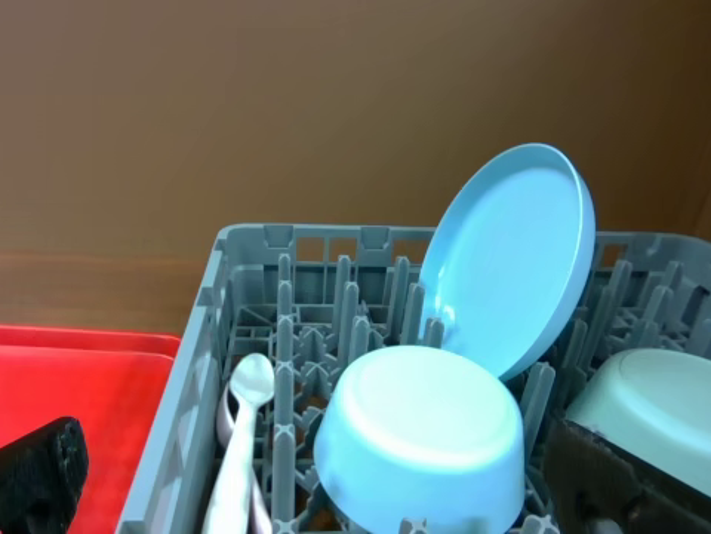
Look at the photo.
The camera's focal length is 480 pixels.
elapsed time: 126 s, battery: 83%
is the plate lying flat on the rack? No, it's propped up on edge.
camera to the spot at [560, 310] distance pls approximately 28.0 centimetres
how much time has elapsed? 126 s have elapsed.
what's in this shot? A grey dish rack holding a blue plate, upside-down bowls and light-coloured cutlery, with a red tray to the left and black gripper parts at the bottom edges.
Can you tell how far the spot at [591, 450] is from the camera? approximately 8.4 centimetres
